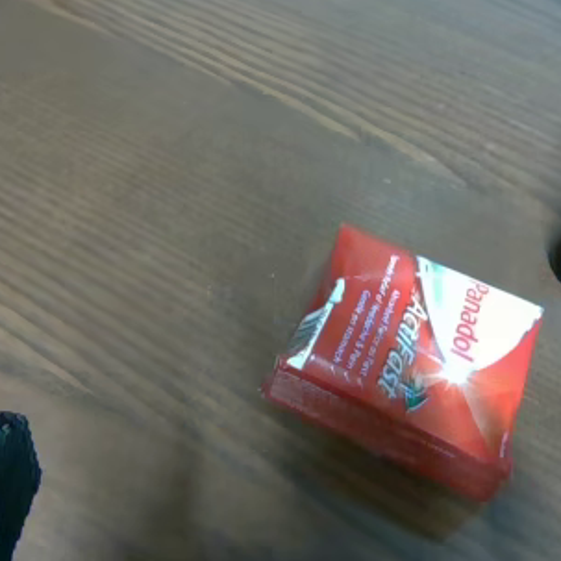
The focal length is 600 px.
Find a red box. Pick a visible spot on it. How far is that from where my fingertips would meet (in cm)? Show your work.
Where the fingertips would meet: at (300, 441), depth ≈ 9.5 cm
Red box: at (402, 363), depth ≈ 20.3 cm
Forward = object depth - fingertip depth = 20.3 - 9.5 = 10.8 cm
Right of the fingertips ≈ 3.3 cm
Down from the fingertips ≈ 1.2 cm
Straight-line distance = √(forward² + right² + down²) = √(10.8² + 3.3² + 1.2²) = 11.4 cm
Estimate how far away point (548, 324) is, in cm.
26.5
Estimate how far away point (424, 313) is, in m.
0.22
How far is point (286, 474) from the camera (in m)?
0.21
